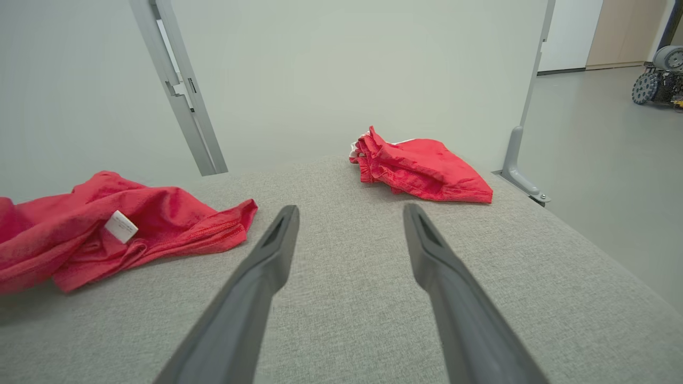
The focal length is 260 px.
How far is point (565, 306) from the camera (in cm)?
20.1
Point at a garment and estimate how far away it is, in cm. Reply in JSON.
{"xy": [57, 244], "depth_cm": 22.0}
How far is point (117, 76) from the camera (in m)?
0.60
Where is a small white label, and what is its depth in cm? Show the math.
Position in the image: (119, 225)
Endpoints: (110, 218), (131, 236)
Size in pixels = sqrt((131 - 110)^2 + (236 - 218)^2) = 28 px
Real size ≈ 2.5 cm
Distance = focal length * real size / size in pixels = 260 * 2.5 / 28 = 23.2 cm
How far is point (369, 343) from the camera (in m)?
0.19
